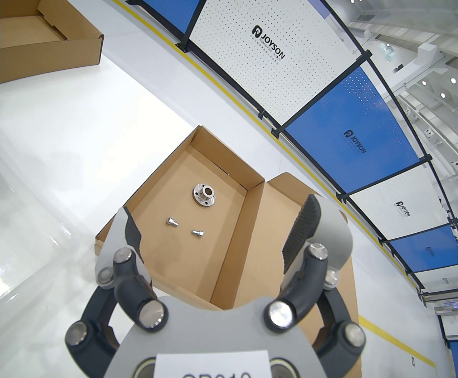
How wide is the hub at pixel (204, 194), for grasping purposes?
A: 0.073 m
B: 0.029 m
C: 0.046 m

C

how far away is the hub at pixel (204, 194) from the camera in this shot
A: 0.352 m
B: 0.188 m
C: 0.100 m

A

